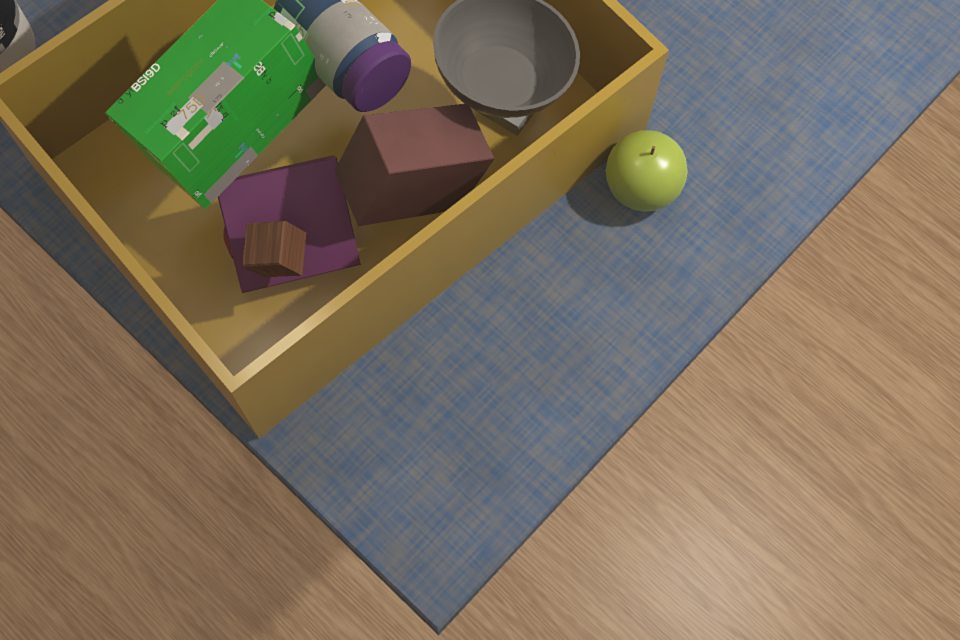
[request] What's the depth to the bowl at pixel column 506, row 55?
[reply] The bowl at pixel column 506, row 55 sits about 949 millimetres away.
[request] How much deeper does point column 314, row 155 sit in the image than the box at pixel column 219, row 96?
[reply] That's about 160 millimetres.
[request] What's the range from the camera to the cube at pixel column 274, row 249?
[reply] 885 millimetres from the camera.
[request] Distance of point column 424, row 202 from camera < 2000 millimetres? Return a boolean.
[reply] true
